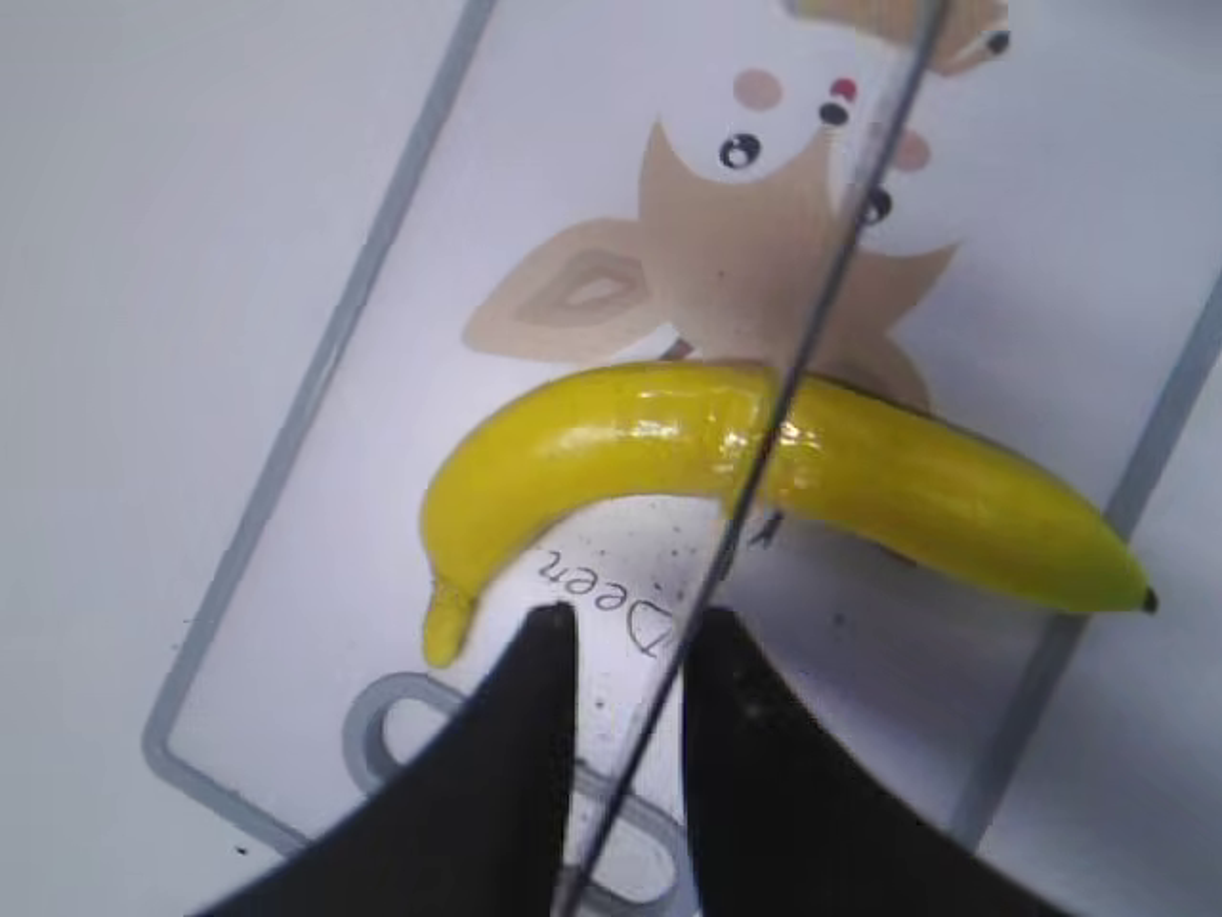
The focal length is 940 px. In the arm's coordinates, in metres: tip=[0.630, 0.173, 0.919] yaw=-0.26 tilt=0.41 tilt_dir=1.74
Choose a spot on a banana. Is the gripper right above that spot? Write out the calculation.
Banana: pixel (841, 455)
Where the gripper would land: (709, 541)
Error right in the image ≈ 0.033 m
Error up in the image ≈ 0.024 m
Image right, in the arm's axes = (cos(yaw), sin(yaw)) = (cos(-0.26), sin(-0.26)) = (0.966, -0.257)
Image up, in the arm's axes = (-sin(yaw), cos(yaw)) = (0.257, 0.966)
Move = error right × image right + error up × image up = 0.033 × (0.966, -0.257) + 0.024 × (0.257, 0.966) = (0.038, 0.015) m
New position = tip + move = (0.630, 0.173) + (0.038, 0.015) = (0.668, 0.188) m
Distance to move = √(0.038² + 0.015²) = 0.041 m
Lined up (within 0.02 m)? 0.041 ≥ 0.02, so no
